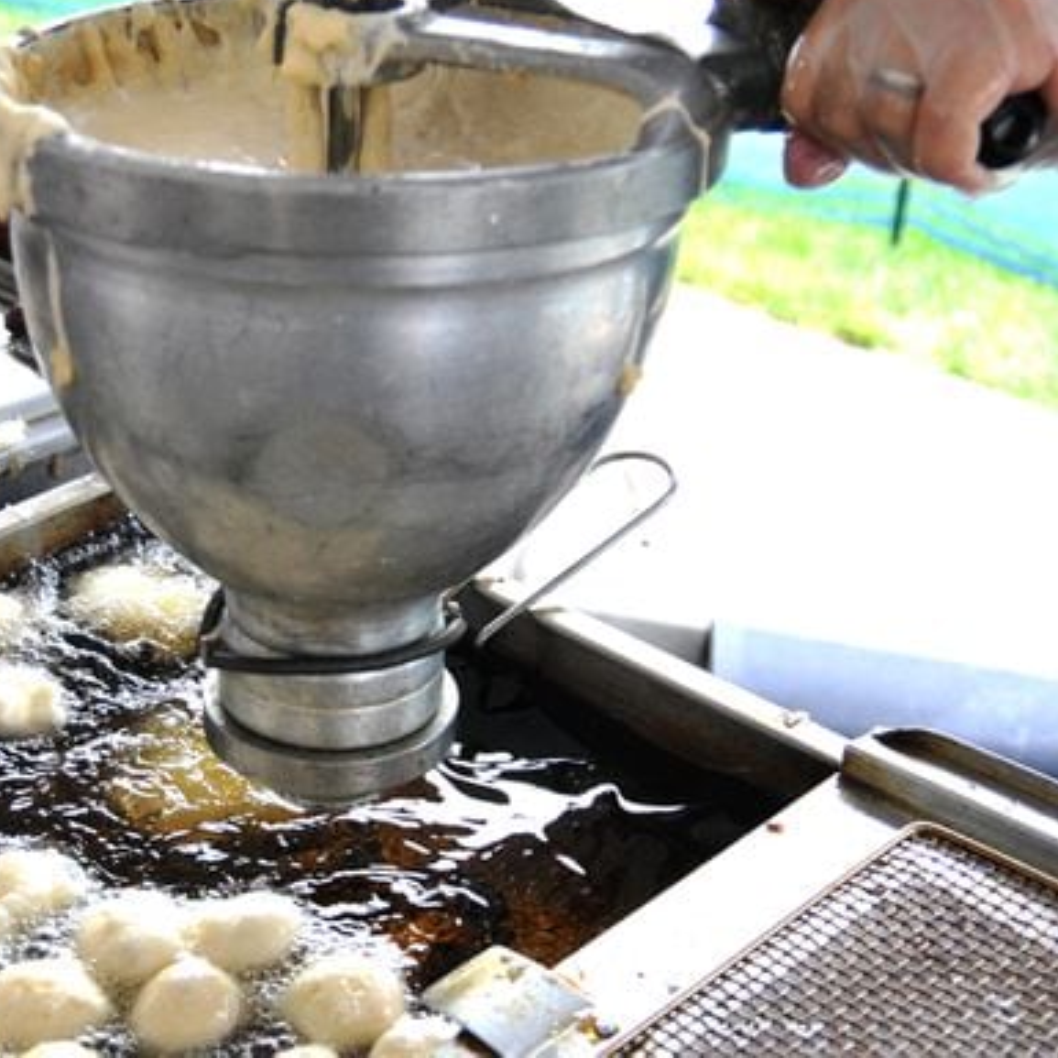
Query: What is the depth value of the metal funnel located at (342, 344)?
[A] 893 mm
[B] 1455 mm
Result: [A] 893 mm
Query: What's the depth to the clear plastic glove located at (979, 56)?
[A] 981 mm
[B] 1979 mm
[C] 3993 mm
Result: [A] 981 mm
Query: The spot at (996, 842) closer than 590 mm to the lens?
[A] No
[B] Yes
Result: [A] No
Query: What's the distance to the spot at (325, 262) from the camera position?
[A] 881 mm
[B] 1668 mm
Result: [A] 881 mm
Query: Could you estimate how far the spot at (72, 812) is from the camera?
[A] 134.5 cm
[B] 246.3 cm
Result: [A] 134.5 cm
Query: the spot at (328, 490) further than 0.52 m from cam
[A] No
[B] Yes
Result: [B] Yes
